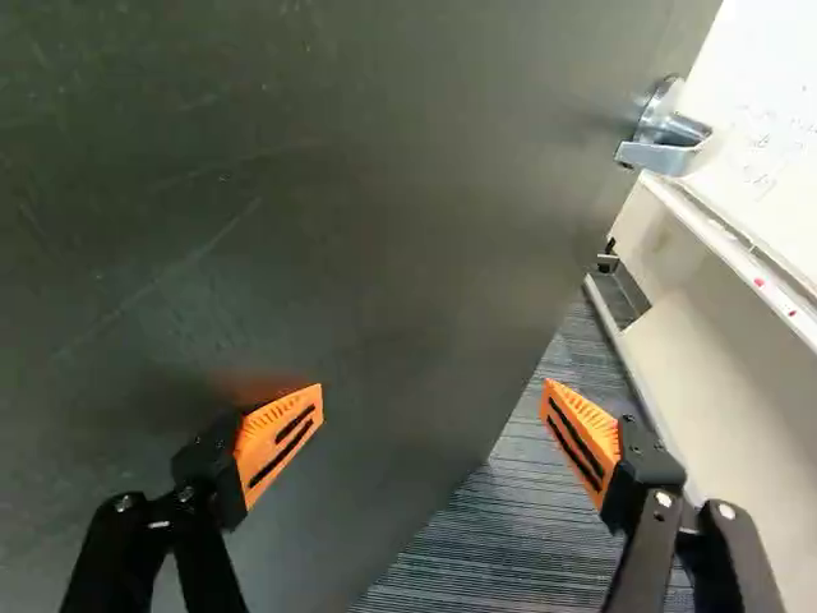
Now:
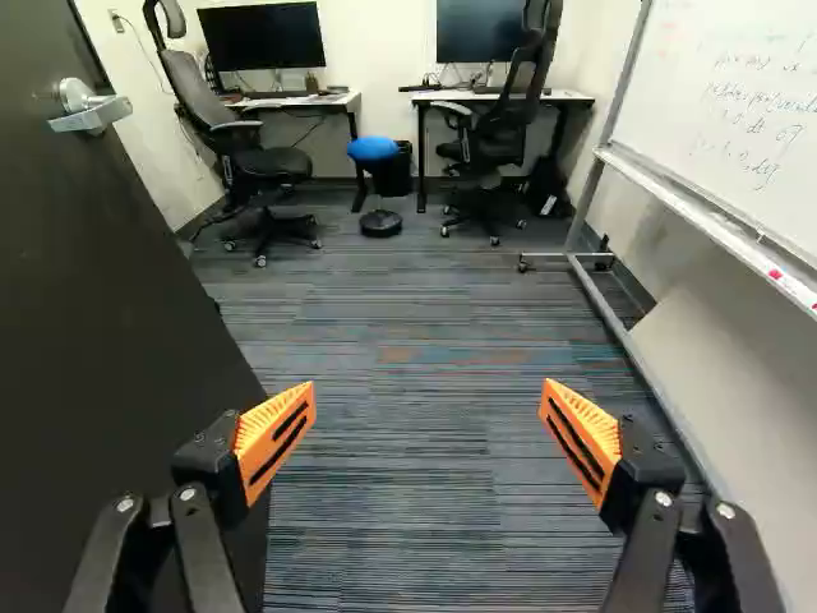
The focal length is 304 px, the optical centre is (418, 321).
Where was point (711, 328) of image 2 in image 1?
[698, 334]
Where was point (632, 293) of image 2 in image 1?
[629, 295]
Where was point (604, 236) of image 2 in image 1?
[611, 240]
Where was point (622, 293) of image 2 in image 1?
[620, 295]
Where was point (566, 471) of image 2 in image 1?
[543, 452]
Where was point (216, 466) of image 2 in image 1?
on the gripper
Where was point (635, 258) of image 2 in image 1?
[637, 263]
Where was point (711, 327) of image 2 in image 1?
[698, 332]
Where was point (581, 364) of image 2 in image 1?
[571, 358]
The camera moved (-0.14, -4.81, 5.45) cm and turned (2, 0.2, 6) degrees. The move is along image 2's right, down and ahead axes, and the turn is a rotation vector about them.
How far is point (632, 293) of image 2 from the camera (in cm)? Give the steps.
In image 1: (629, 295)
Lens distortion: small
Corrected for the turn = (629, 295) rotated by (-2, -0.2, -6) degrees = (623, 284)
Shift in x = 623 - 632 = -9 px, too small to triangulate
Depth: about 162.8 cm
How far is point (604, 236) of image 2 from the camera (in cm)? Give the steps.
In image 1: (611, 240)
Lens distortion: small
Corrected for the turn = (611, 240) rotated by (-2, -0.2, -6) degrees = (599, 232)
Shift in x = 599 - 604 = -5 px, too small to triangulate
Depth: about 190.2 cm
